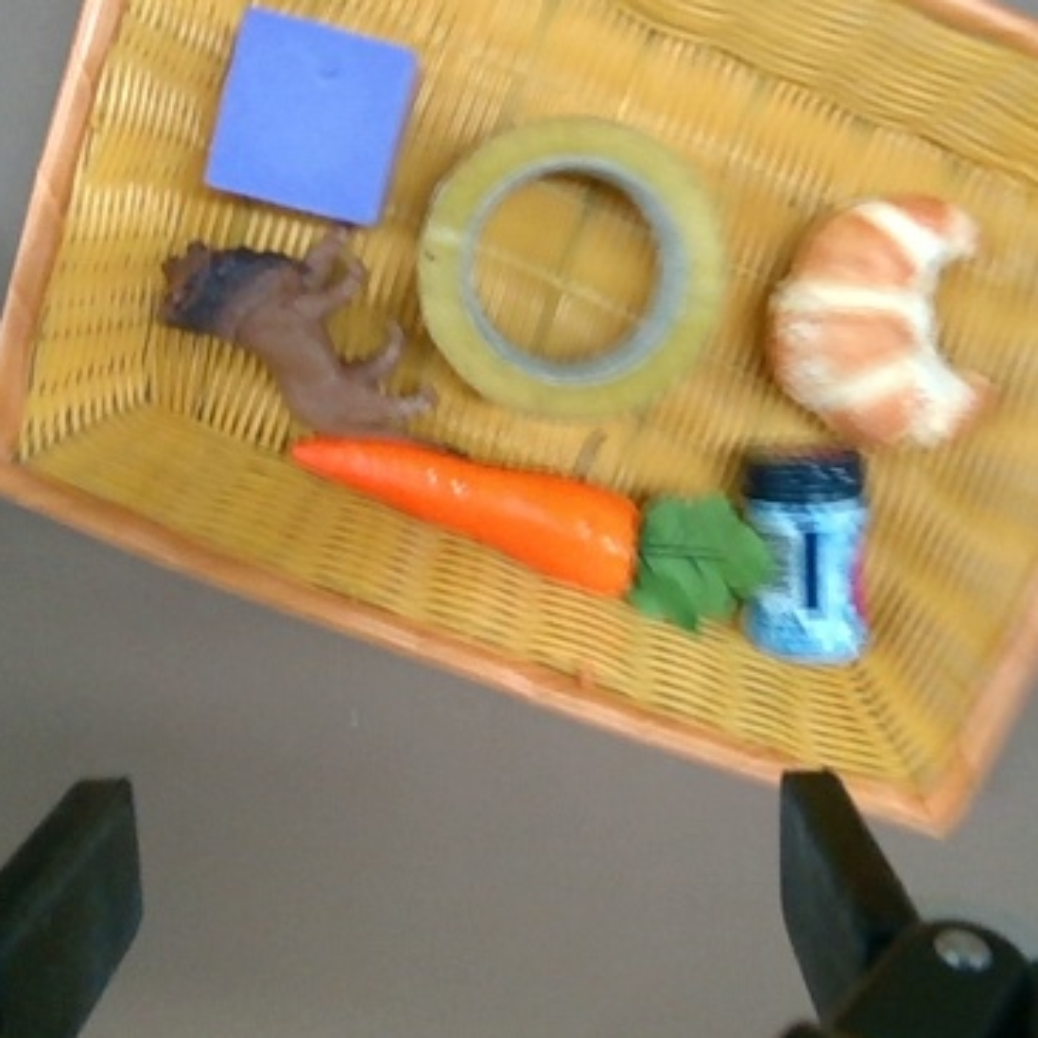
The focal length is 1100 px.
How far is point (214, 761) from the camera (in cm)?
46.4
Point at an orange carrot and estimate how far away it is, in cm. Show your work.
Position in the image: (574, 528)
Opposite edges: (311, 437), (637, 554)
Span in pixels = sqrt((637 - 311)^2 + (554 - 437)^2) = 346 px
Physical span ≈ 13.6 cm
Distance from the camera = focal length * physical span / span in pixels = 1100 * 13.6 / 346 = 43.2 cm
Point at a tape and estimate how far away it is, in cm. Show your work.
Position in the image: (614, 384)
Opposite edges: (418, 268), (724, 268)
Span in pixels = 724 - 418 = 306 px
Physical span ≈ 11.2 cm
Distance from the camera = focal length * physical span / span in pixels = 1100 * 11.2 / 306 = 40.3 cm
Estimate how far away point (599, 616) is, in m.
0.436
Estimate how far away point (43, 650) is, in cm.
45.6
